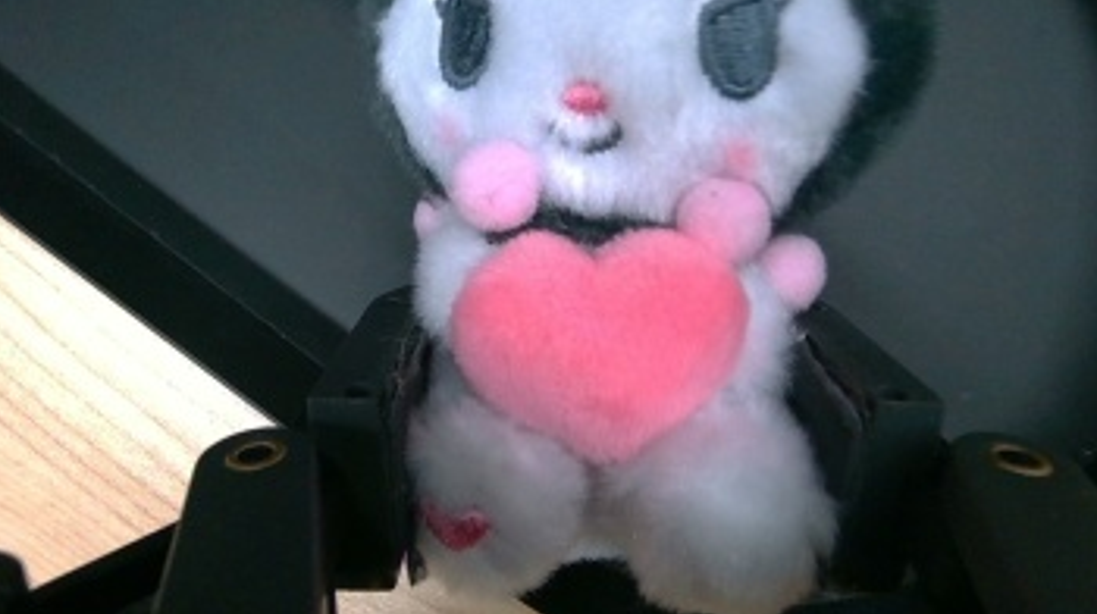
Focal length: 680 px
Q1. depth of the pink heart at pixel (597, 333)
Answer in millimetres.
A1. ~60mm.

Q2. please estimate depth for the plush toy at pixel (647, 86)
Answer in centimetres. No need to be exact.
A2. ~6cm.

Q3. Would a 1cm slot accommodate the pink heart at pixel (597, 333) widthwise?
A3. No.

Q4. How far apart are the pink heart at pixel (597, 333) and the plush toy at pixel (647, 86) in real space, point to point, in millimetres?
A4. ~23mm.

